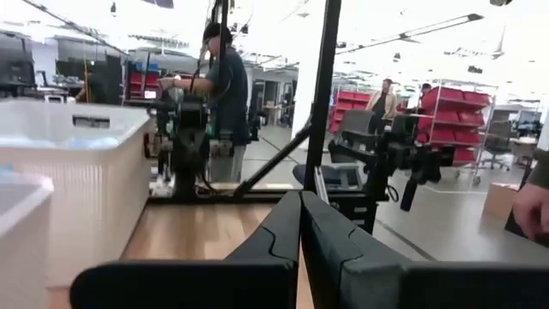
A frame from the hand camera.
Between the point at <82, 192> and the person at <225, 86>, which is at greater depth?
the person at <225, 86>

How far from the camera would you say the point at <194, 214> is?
approximately 27.0 inches

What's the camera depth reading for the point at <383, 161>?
approximately 33.9 inches

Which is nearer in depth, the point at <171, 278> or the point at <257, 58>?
the point at <171, 278>

